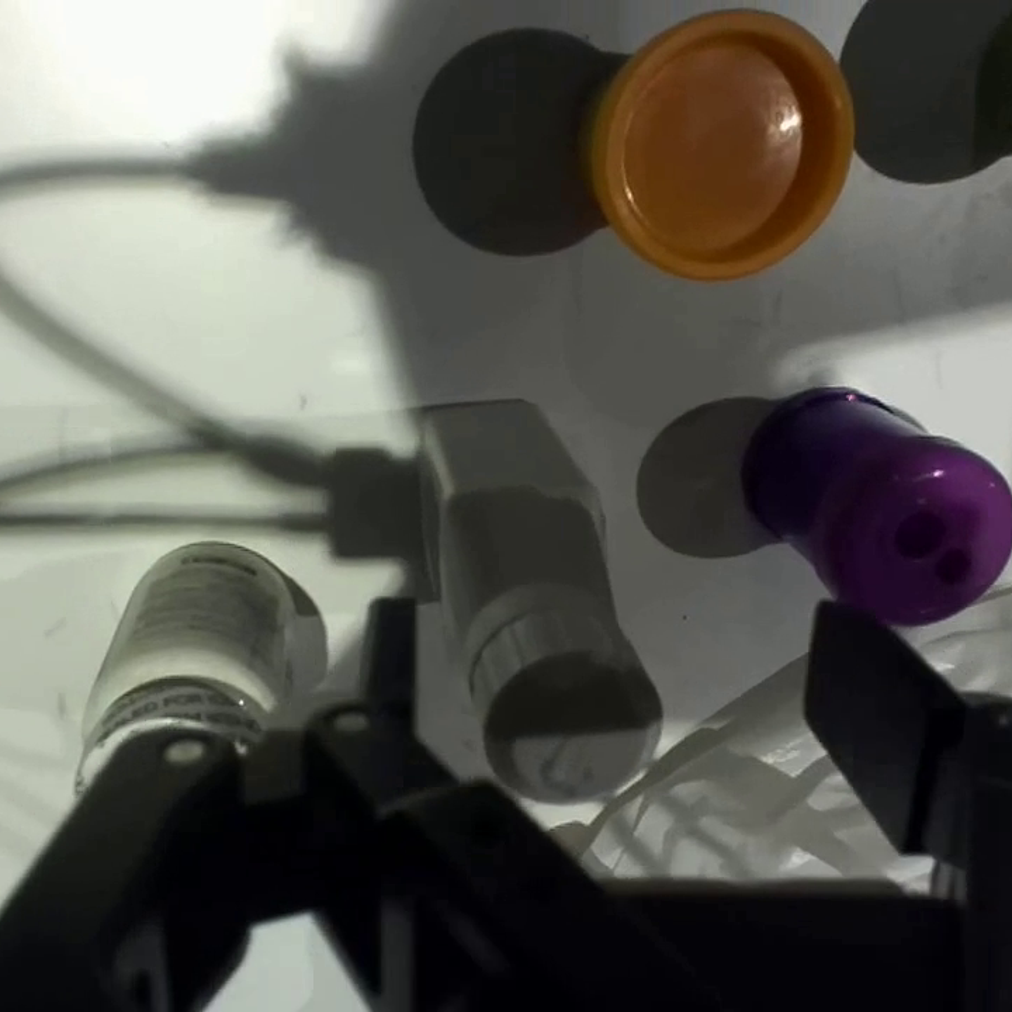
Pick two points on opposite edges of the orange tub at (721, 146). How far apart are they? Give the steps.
Actual size ~ 5.1 cm
Edges: (633, 55), (812, 234)
Size in the image = sqrt((812 - 633)**2 + (234 - 55)**2) = 253 px
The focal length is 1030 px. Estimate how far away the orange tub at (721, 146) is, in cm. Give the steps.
Distance = focal length * actual size / size in the image = 1030 * 5.1 / 253 = 20.8 cm
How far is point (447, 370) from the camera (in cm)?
27.2
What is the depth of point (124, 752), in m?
0.115
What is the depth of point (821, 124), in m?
0.204
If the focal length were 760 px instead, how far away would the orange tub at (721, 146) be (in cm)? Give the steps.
Distance = focal length * actual size / size in the image = 760 * 5.1 / 253 = 15.3 cm
